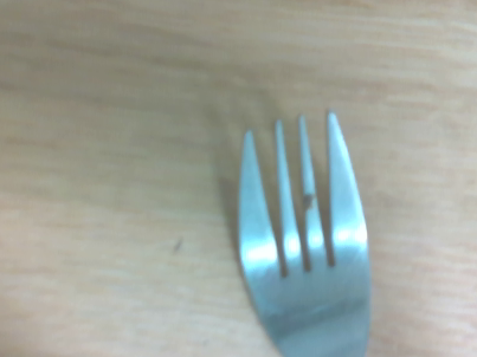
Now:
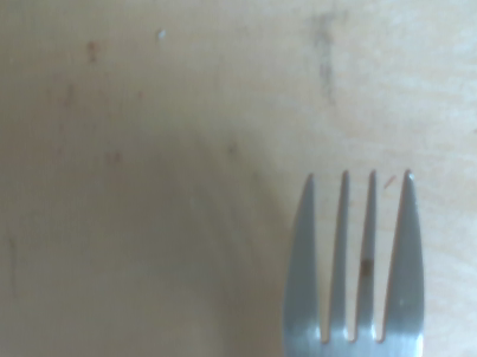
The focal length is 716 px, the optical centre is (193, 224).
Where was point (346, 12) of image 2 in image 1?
out of view
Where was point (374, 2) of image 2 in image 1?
out of view
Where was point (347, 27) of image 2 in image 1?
out of view
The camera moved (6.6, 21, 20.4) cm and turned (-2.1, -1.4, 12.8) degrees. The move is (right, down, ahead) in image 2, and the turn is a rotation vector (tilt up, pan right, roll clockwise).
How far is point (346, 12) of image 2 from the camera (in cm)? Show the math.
In image 1: out of view, so can't triangulate
Depth: about 15.7 cm
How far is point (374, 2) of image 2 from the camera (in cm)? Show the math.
In image 1: out of view, so can't triangulate
Depth: about 15.7 cm
